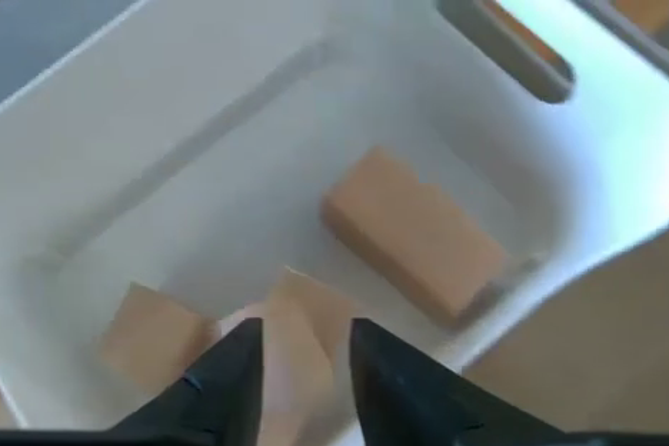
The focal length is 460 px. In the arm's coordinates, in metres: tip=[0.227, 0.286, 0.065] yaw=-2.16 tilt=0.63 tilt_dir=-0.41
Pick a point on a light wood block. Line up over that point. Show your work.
Light wood block: pixel (296, 306)
Going straight down, the gripper lands at: (320, 356)
Gap right in the image ~ -0.008 m
Gap up in the image ~ 0.017 m
Image right, in the arm's axes = (cos(yaw), sin(yaw)) = (cos(-2.16), sin(-2.16)) = (-0.556, -0.831)
Image up, in the arm's axes = (-sin(yaw), cos(yaw)) = (0.831, -0.556)
Move = gap right * image right + gap up * image up = -0.008 * (-0.556, -0.831) + 0.017 * (0.831, -0.556) = (0.019, -0.003) m
Target = tip + move = (0.227, 0.286) + (0.019, -0.003) = (0.246, 0.283) m
Length of the move = sqrt(0.019**2 + (-0.003)**2) = 0.019 m
Lined up before the move (within 0.02 m)? 0.019 < 0.02, so yes
